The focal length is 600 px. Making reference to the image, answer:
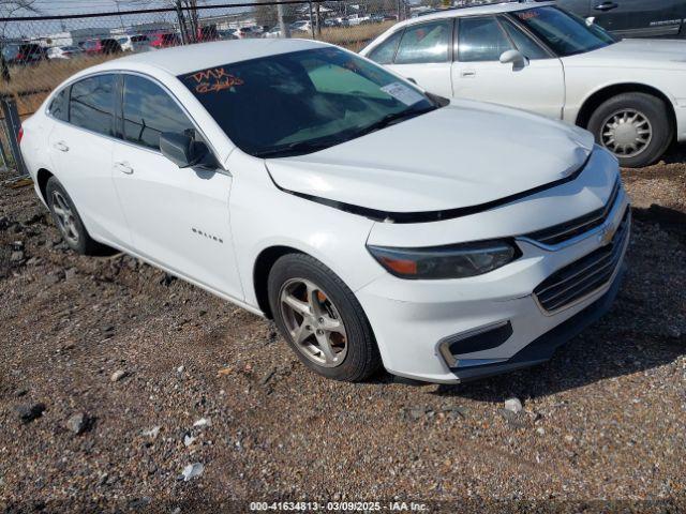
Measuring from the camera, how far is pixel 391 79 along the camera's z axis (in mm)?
4172

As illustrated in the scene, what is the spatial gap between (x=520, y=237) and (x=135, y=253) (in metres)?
2.79

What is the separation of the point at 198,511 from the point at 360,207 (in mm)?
1456

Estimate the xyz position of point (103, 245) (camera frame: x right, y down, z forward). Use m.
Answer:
(-2.01, -0.09, 5.08)

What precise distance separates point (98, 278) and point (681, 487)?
4212 mm

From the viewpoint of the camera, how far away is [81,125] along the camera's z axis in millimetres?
4461

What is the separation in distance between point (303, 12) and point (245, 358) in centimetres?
1184

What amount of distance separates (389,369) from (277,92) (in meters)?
1.82

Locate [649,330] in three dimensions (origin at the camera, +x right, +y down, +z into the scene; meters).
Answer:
(1.64, 0.39, 3.23)

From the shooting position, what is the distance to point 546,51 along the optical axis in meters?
5.96

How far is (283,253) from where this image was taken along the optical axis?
3010mm

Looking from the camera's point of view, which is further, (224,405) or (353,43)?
(353,43)

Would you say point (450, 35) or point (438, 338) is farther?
point (450, 35)

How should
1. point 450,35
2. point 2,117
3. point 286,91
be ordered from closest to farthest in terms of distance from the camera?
point 286,91, point 450,35, point 2,117

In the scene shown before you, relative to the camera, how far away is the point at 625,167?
18.9 ft

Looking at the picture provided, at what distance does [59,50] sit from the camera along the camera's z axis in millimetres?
9359

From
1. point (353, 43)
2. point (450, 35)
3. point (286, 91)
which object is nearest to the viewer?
point (286, 91)

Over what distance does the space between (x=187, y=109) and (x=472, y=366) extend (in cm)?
210

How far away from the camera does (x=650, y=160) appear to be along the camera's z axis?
18.4 feet

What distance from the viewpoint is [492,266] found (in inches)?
99.1

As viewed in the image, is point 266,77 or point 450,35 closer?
point 266,77

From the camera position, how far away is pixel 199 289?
4371 millimetres

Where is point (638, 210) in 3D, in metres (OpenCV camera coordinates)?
(2.34, -0.37, 4.78)
